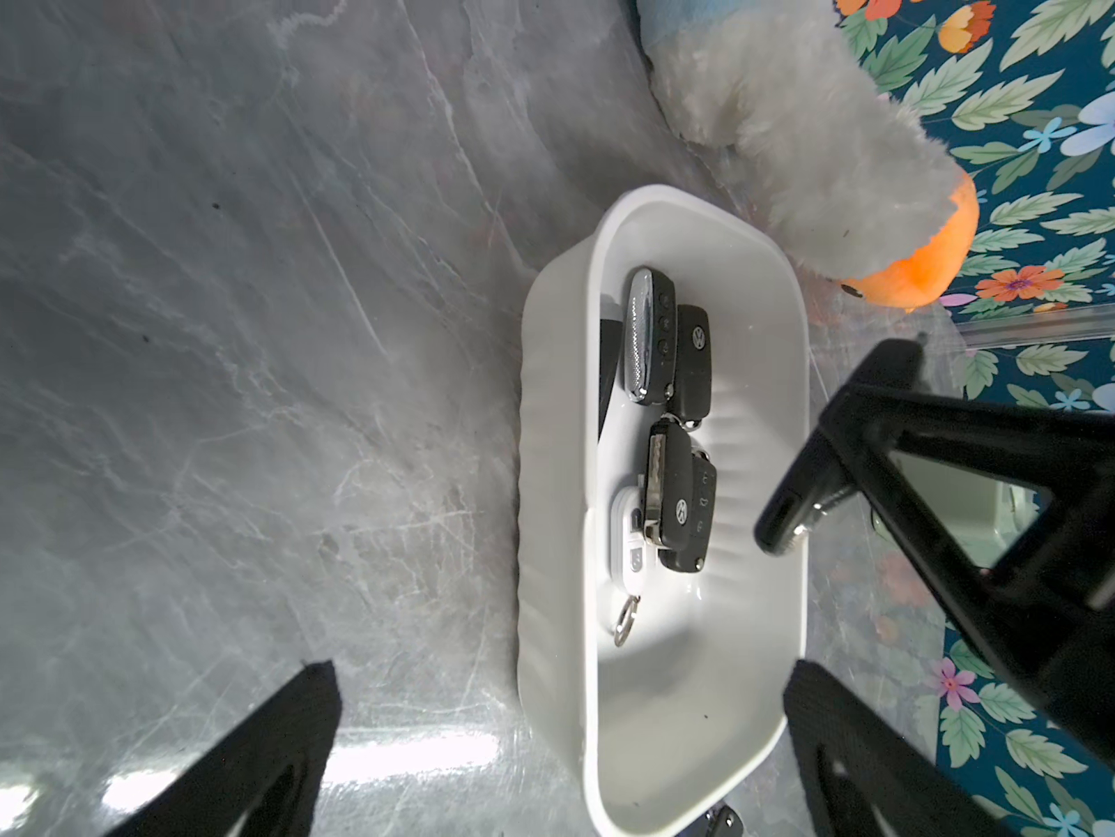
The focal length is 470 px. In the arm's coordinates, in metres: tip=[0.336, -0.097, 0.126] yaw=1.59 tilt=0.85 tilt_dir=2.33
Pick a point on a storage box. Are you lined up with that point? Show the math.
Storage box: pixel (550, 506)
Spot straight below the gripper: (388, 577)
Gap right in the image ≈ 0.048 m
Gap up in the image ≈ 0.025 m
Image right, in the arm's axes = (cos(yaw), sin(yaw)) = (cos(1.59), sin(1.59)) = (-0.019, 1.000)
Image up, in the arm's axes = (-sin(yaw), cos(yaw)) = (-1.000, -0.019)
Move = gap right * image right + gap up * image up = 0.048 * (-0.019, 1.000) + 0.025 * (-1.000, -0.019) = (-0.026, 0.048) m
New position = tip + move = (0.336, -0.097) + (-0.026, 0.048) = (0.310, -0.049) m
Length of the move = sqrt((-0.026)^2 + 0.048^2) = 0.055 m
Lined up (within 0.02 m)? 0.055 >= 0.02, so no
